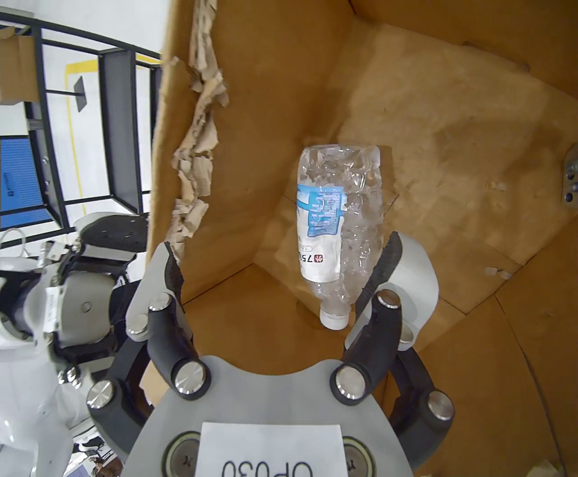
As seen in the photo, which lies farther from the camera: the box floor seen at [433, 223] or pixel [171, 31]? the box floor seen at [433, 223]
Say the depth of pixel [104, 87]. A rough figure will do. roughly 97 cm
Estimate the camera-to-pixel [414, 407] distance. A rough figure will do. roughly 6 cm
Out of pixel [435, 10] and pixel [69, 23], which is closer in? pixel [435, 10]
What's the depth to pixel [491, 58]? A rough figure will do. roughly 13 cm
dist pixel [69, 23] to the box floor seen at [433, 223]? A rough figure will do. roughly 305 cm
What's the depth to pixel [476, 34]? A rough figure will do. roughly 12 cm
